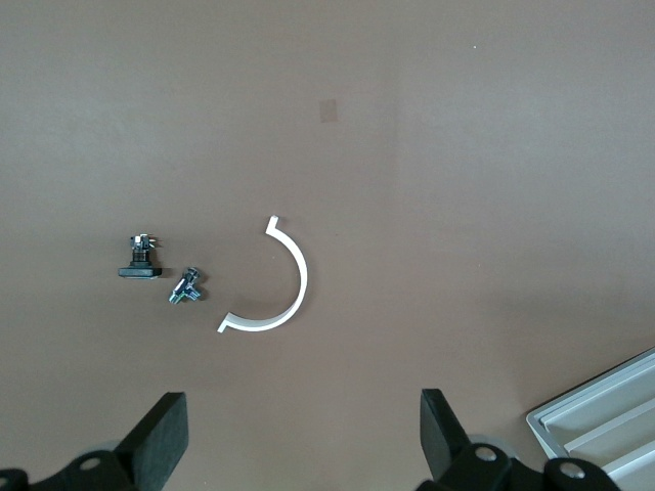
Q1. From the tips of the fingers, how far is it to the white curved strip located at (304, 274)?
A1. 42.2cm, roughly.

